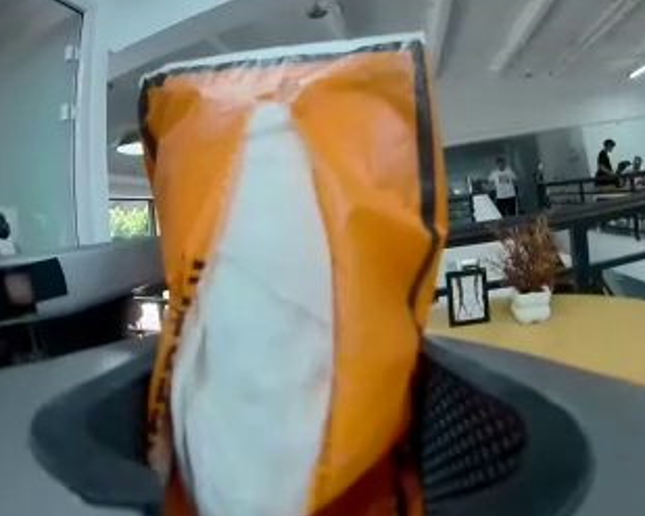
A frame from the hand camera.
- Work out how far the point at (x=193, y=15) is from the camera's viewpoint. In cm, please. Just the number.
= 95
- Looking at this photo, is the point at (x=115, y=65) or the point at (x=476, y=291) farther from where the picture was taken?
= point at (x=115, y=65)
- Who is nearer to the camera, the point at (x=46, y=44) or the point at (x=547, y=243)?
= point at (x=547, y=243)
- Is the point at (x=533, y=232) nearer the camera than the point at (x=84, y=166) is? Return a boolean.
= True
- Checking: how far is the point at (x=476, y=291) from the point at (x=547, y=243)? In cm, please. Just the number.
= 21
